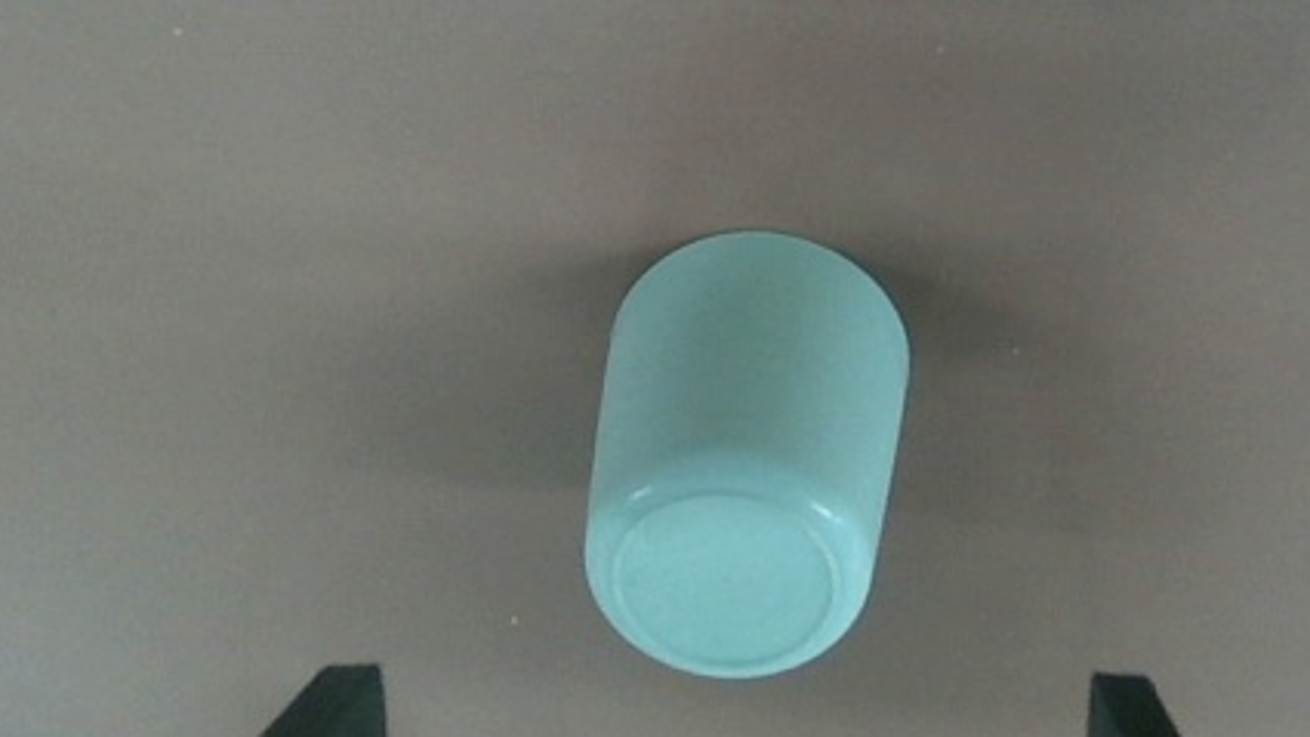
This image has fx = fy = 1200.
**Question:** Distance of the mint green cup at 750,451 from the lens?
**Answer:** Approximately 22.5 cm

**Question:** Determine whether the mint green cup at 750,451 is narrower than 10 cm. True or false?
**Answer:** True

